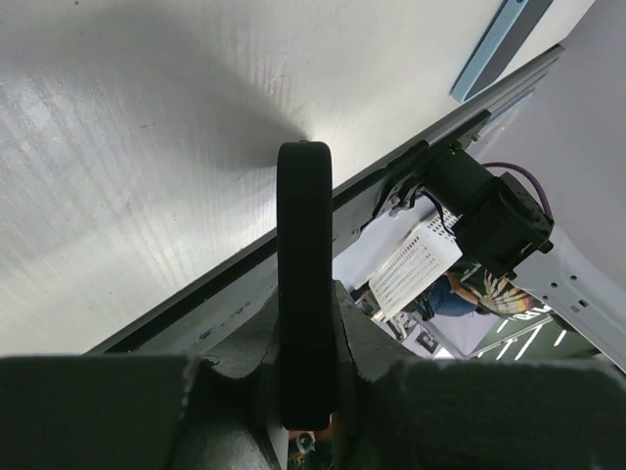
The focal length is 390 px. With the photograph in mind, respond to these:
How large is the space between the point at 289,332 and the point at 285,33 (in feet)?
0.346

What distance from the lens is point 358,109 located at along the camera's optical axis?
22.4cm

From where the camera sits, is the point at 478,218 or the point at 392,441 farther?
the point at 478,218

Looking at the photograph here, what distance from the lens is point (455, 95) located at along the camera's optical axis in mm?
324

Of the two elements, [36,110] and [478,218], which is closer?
[36,110]

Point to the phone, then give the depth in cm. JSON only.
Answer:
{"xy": [305, 225], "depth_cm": 9.8}

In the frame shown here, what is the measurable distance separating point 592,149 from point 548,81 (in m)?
0.128

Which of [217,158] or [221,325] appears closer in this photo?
[217,158]

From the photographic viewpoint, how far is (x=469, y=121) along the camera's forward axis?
17.67 inches

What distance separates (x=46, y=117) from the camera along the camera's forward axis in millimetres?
98

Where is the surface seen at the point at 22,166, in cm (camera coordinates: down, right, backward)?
(-2.0, -8.0, -10.3)

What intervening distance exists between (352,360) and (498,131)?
2.285 feet

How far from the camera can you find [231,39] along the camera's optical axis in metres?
0.122

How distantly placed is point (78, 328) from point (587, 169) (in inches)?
28.92

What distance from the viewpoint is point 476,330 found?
383.3cm

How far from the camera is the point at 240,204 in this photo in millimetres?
207

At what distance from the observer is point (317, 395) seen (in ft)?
0.313

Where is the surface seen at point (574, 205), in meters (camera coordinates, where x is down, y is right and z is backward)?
(-0.064, 0.460, -0.674)
